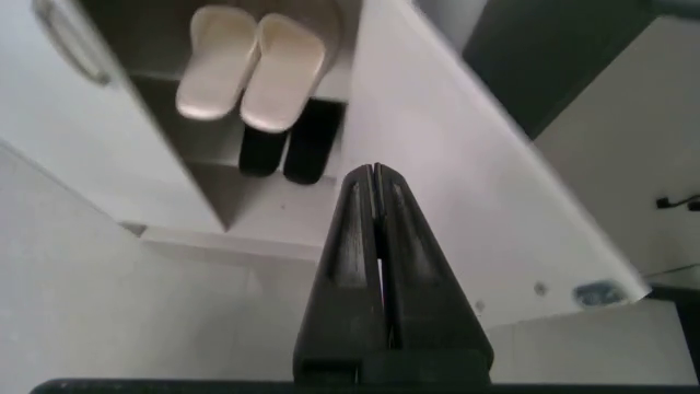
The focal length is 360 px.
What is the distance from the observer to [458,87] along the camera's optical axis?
0.236m

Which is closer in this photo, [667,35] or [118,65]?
[667,35]

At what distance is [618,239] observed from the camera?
2.128 ft

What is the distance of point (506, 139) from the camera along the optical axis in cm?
21.7

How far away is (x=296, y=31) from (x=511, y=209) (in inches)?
14.83

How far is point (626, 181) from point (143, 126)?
647 mm

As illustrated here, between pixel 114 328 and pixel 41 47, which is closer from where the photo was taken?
pixel 41 47

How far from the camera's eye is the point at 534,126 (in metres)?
0.397

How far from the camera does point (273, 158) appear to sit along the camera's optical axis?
699 mm

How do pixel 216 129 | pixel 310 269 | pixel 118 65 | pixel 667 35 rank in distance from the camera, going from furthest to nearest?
1. pixel 310 269
2. pixel 216 129
3. pixel 118 65
4. pixel 667 35

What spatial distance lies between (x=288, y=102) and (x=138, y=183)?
35.1cm

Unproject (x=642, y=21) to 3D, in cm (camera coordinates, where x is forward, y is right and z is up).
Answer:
(27.4, 22.8, 13.4)

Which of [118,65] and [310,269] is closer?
[118,65]

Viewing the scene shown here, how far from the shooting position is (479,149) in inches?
9.59

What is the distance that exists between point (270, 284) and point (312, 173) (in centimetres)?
44.2

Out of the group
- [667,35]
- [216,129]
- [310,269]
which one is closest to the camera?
[667,35]

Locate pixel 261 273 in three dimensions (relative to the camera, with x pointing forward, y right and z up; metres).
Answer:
(0.998, -0.240, -0.219)

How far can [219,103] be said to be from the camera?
1.493ft

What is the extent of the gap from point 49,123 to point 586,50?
0.644 meters

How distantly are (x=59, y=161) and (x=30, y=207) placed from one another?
1.997ft

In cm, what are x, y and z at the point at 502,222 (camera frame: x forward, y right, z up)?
(25.4, 11.0, -2.0)

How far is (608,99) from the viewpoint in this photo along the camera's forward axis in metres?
0.344

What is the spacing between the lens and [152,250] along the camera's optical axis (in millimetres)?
994
